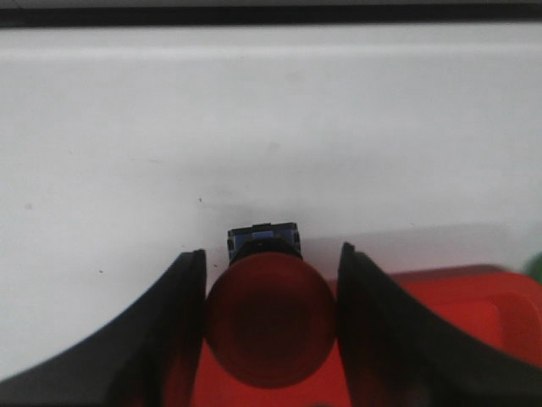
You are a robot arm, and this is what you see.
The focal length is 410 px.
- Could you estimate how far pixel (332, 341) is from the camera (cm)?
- Approximately 11 cm.
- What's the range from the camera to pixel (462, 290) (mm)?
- Approximately 272 mm.
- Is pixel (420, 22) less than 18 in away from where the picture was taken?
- Yes.
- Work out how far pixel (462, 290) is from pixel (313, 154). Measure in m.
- Approximately 0.13 m.
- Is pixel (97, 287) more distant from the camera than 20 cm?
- Yes.
